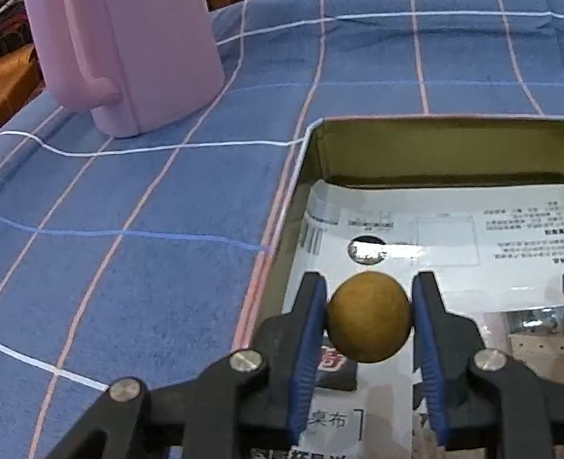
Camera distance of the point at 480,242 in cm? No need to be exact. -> 18 centimetres
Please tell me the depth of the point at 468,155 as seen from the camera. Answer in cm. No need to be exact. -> 19 centimetres
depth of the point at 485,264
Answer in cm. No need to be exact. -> 17 centimetres
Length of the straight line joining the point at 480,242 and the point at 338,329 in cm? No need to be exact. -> 11 centimetres
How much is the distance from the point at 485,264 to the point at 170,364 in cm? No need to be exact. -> 15 centimetres
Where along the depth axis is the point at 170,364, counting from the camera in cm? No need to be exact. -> 16 centimetres
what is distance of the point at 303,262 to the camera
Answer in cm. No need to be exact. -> 18 centimetres
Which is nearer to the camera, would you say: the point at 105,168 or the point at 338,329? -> the point at 338,329
